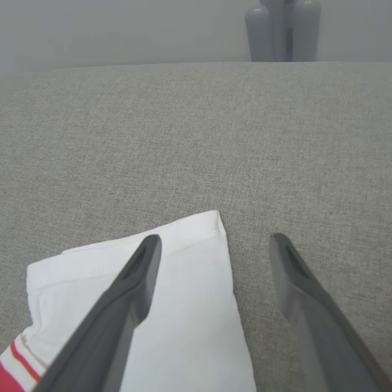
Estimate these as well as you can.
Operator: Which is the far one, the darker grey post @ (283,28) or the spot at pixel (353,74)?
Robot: the darker grey post @ (283,28)
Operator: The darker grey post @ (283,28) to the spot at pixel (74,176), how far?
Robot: 41.9 cm
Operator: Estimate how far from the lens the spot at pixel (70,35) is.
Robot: 56.4 cm
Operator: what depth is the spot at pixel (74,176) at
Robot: 20.7 cm
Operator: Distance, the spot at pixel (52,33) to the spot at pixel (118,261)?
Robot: 61.9 cm
